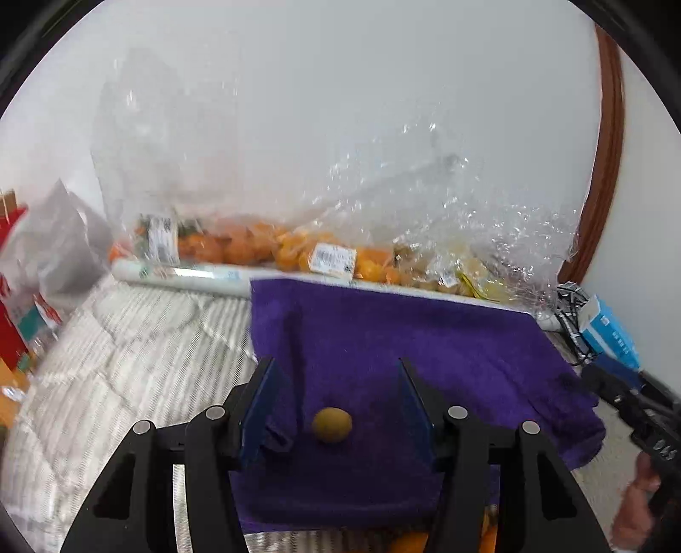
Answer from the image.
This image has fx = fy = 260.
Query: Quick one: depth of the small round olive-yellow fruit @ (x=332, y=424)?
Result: ~0.155 m.
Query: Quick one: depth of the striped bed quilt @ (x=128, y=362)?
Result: ~0.175 m.
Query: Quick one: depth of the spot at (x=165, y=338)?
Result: ~0.209 m.
